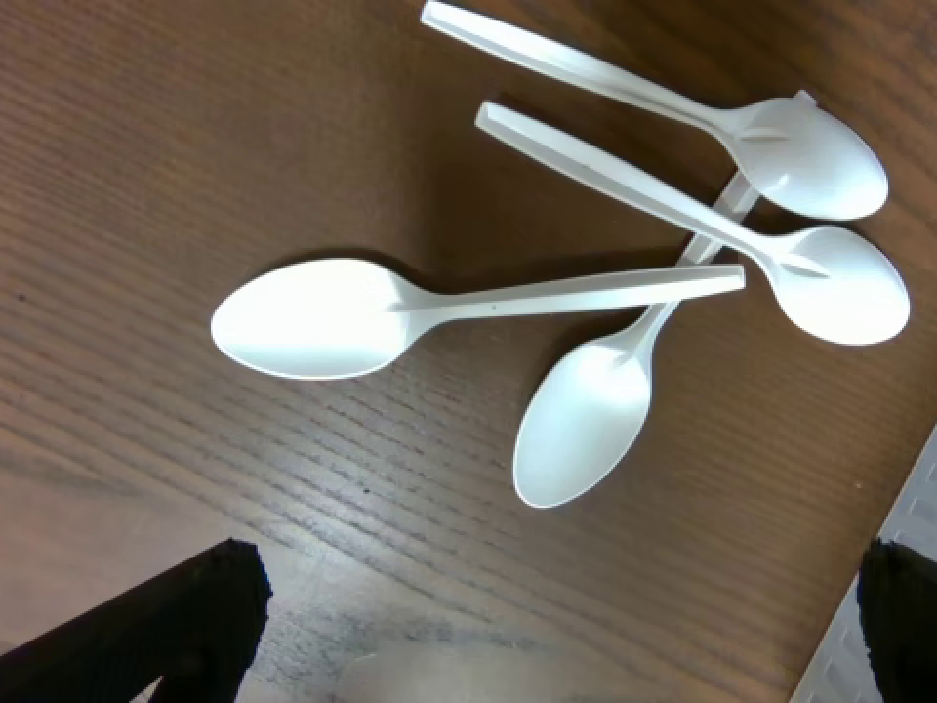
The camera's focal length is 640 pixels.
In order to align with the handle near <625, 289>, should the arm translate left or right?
Right, I think.
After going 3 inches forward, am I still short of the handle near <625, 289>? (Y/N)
Y
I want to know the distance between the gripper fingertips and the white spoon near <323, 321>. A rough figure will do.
13 centimeters.
